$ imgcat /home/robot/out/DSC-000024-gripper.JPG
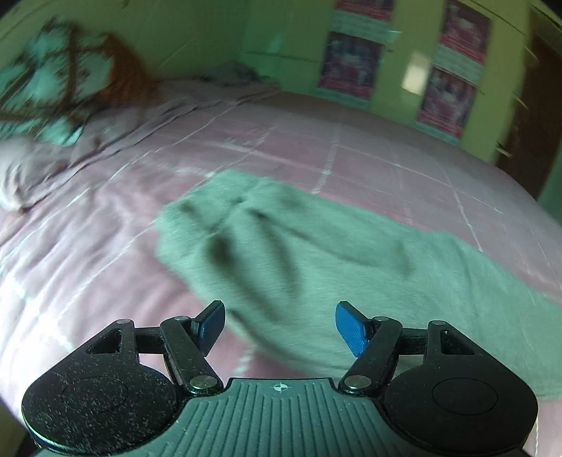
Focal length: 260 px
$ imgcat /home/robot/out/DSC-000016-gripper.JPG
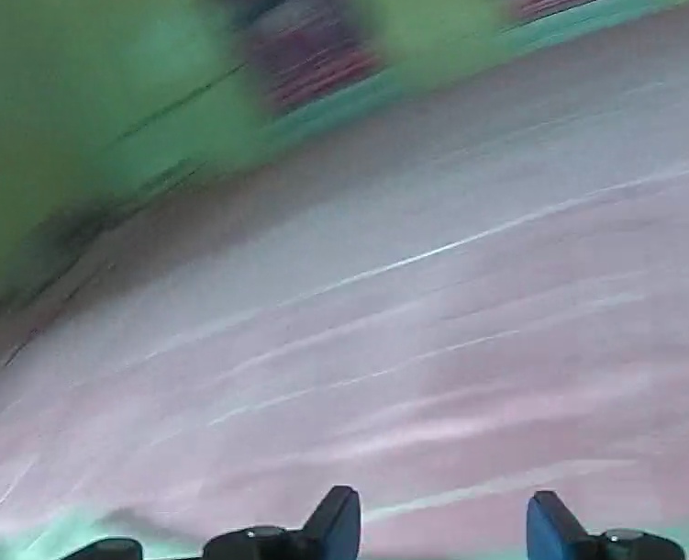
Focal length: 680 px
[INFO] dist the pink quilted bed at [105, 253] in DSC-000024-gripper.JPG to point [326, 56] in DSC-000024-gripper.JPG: 199.9cm
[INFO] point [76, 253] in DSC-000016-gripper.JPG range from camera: 157.5cm
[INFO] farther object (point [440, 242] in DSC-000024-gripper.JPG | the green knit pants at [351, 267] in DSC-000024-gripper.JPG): point [440, 242] in DSC-000024-gripper.JPG
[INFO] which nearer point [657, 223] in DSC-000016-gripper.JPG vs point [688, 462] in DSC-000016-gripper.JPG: point [688, 462] in DSC-000016-gripper.JPG
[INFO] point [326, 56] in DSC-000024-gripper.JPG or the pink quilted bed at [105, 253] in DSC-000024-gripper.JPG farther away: point [326, 56] in DSC-000024-gripper.JPG
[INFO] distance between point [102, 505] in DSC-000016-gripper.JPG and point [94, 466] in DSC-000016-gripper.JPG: 8.0cm
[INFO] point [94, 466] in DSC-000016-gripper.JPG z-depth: 60.4cm
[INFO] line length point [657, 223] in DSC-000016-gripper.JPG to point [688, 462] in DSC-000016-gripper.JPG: 25.8cm
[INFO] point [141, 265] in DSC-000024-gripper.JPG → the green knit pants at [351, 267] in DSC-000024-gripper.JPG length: 19.1cm
